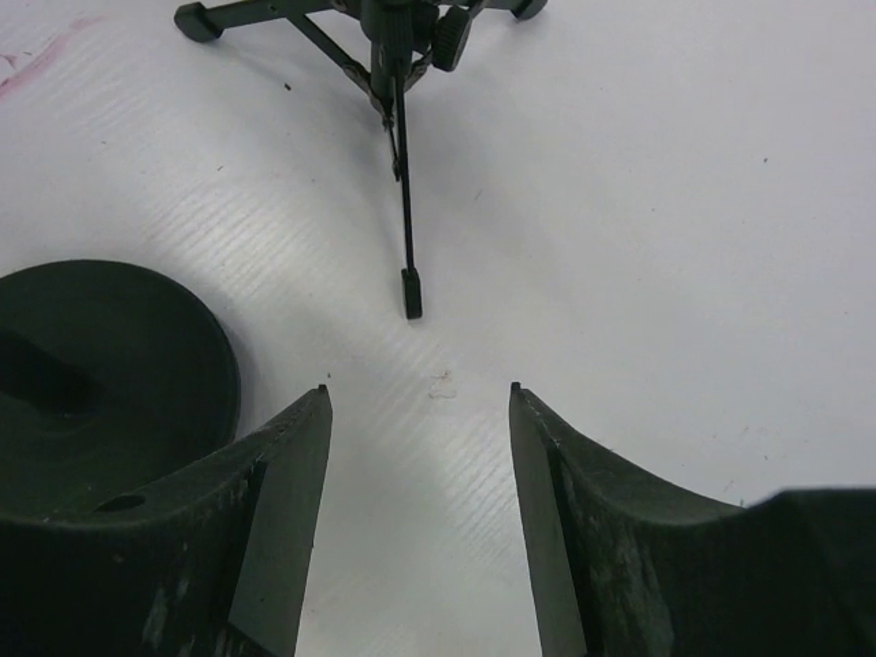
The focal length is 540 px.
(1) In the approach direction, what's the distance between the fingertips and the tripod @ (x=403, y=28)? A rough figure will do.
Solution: 12 centimetres.
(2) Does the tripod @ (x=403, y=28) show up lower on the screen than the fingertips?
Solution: No.
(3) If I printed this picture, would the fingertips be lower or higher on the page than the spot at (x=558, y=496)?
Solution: Higher.
